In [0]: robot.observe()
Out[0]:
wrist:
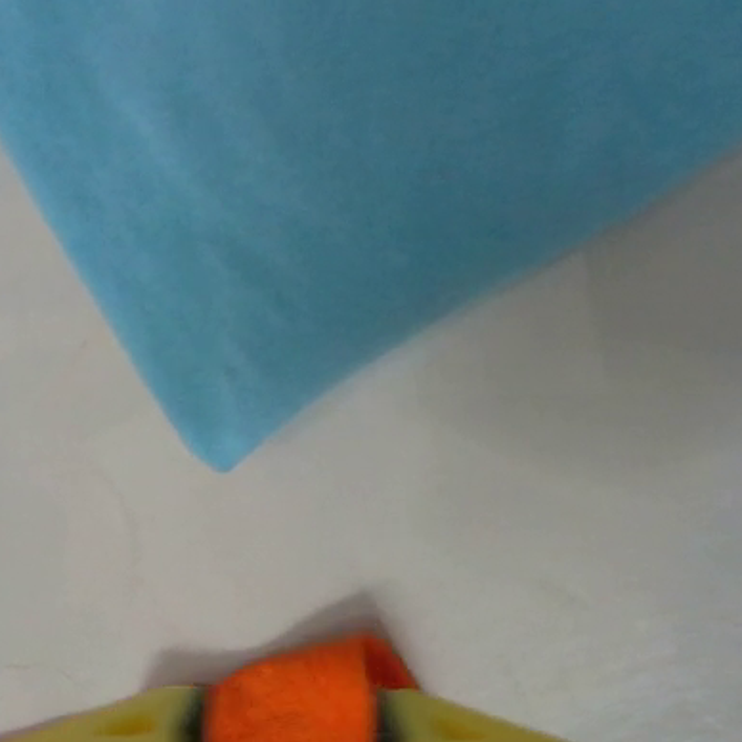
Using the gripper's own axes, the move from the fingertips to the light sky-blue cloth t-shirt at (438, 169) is 2 cm right, 6 cm up and 5 cm forward.
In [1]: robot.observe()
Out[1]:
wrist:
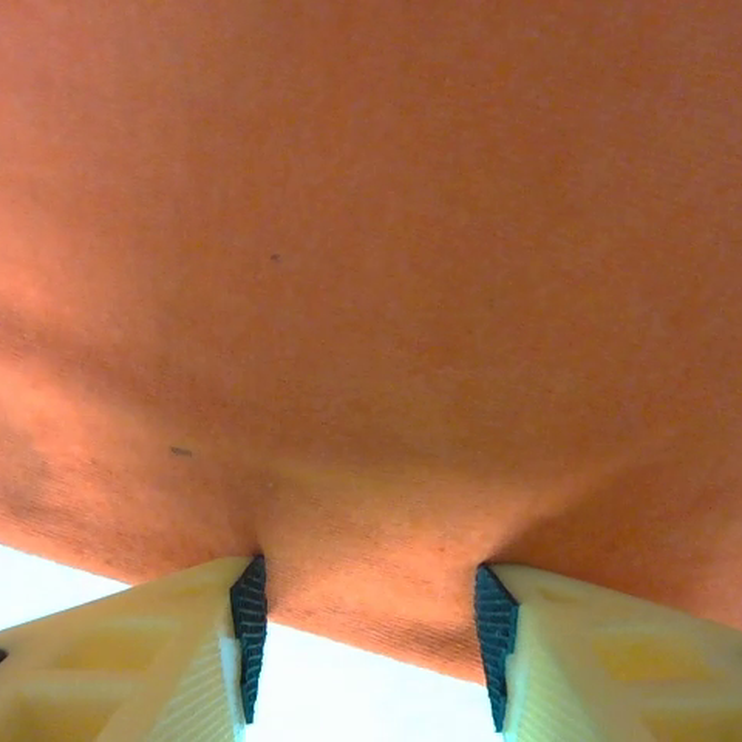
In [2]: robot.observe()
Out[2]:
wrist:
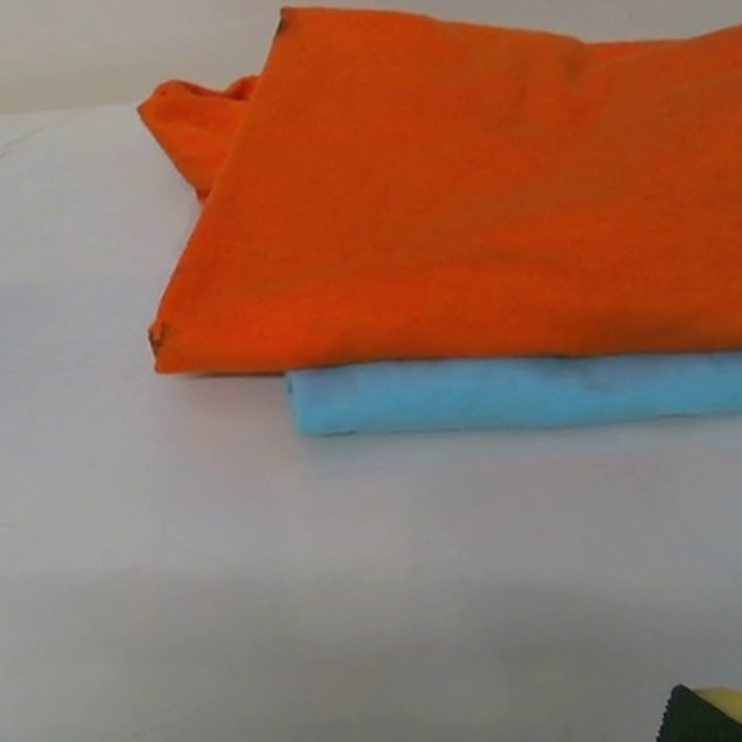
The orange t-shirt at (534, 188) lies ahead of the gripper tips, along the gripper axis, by 18 cm.
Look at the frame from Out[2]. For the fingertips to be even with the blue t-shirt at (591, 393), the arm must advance 13 cm.
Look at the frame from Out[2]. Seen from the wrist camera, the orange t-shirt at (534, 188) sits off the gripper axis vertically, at 4 cm up.
